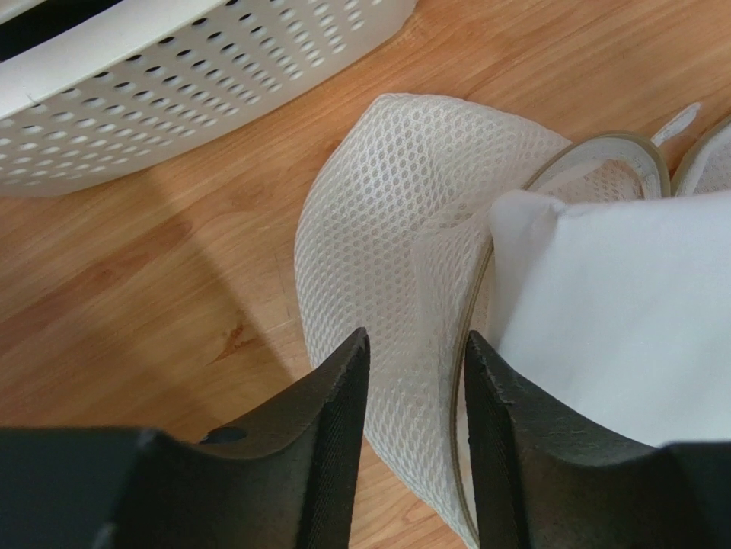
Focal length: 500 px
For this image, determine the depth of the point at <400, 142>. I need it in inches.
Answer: 8.4 inches
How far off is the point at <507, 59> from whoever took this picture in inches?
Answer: 9.2 inches
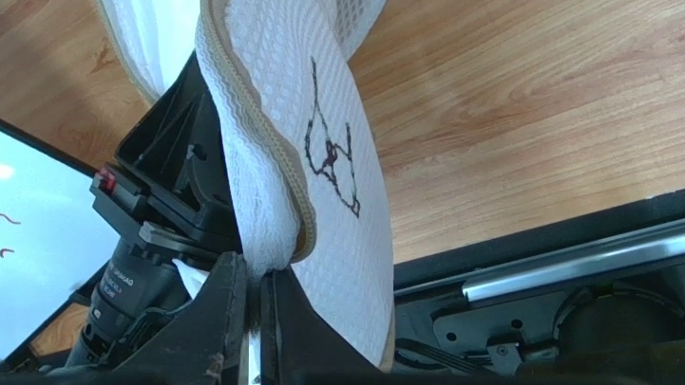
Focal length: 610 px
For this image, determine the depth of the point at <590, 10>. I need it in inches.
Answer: 12.5 inches
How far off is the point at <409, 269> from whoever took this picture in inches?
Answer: 15.8 inches
